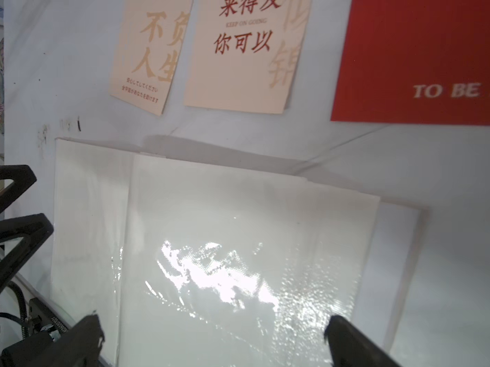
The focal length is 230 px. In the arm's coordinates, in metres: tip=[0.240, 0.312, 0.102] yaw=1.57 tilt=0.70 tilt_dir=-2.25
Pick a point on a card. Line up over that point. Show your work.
Card: at (250, 33)
Where the gripper would land: (276, 271)
Offset right in the image ≈ -0.025 m
Offset up in the image ≈ 0.163 m
Image right, in the arm's axes = (cos(yaw), sin(yaw)) = (cos(1.57), sin(1.57)) = (0.001, 1.000)
Image up, in the arm's axes = (-sin(yaw), cos(yaw)) = (-1.000, 0.001)
Move = offset right × image right + offset up × image up = -0.025 × (0.001, 1.000) + 0.163 × (-1.000, 0.001) = (-0.163, -0.025) m
New position = tip + move = (0.240, 0.312) + (-0.163, -0.025) = (0.077, 0.287) m
Length of the move = √((-0.163)² + (-0.025)²) = 0.165 m
Lined up already (within 0.02 m)? 0.165 ≥ 0.02, so no
